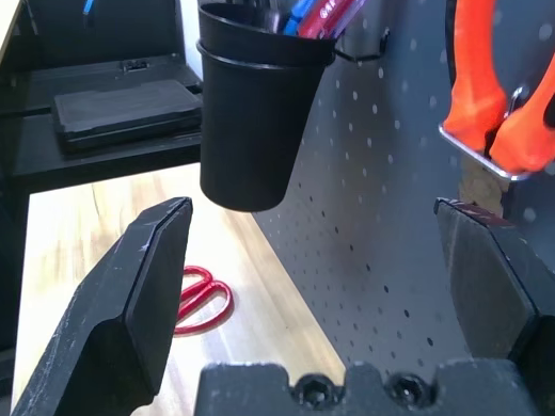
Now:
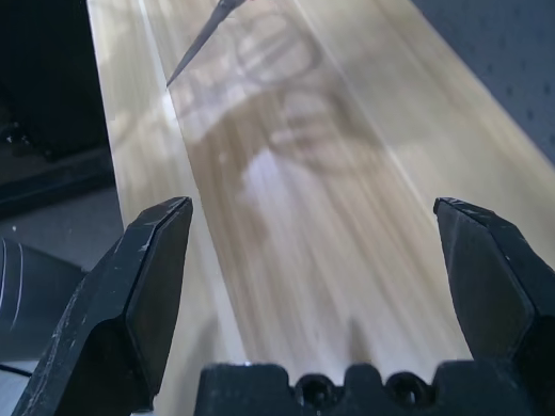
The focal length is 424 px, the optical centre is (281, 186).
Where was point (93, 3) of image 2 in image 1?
[30, 243]
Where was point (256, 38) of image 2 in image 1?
hidden
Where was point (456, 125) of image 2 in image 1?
[287, 348]
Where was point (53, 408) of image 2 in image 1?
on the gripper
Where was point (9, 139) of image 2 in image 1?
out of view
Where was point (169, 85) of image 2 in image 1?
hidden
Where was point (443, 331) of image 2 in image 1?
out of view
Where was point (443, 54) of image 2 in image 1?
[286, 290]
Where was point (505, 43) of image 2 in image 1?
[315, 289]
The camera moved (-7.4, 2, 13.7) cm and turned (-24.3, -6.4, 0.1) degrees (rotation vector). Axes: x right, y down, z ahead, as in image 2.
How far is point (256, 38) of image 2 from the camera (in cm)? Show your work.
In image 1: hidden, so can't triangulate
Estimated depth ≈ 37.7 cm
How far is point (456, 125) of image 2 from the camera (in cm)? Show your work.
In image 1: (287, 348)
Lens distortion: small
Without the rotation = (287, 348) rotated by (24.3, 6.4, -0.1) degrees = (334, 161)
Shift in x = 334 − 456 = -122 px
Pixels from centre = 334 − 281 = 53 px
Depth = (focal length × move right − pixels from centre × move ahead) / shift = (424 × (-7.4) − 53 × 13.7) / (-122) = (-3137.6 − 726.1) / (-122) = -3863.7 / (-122) = 31.7 cm
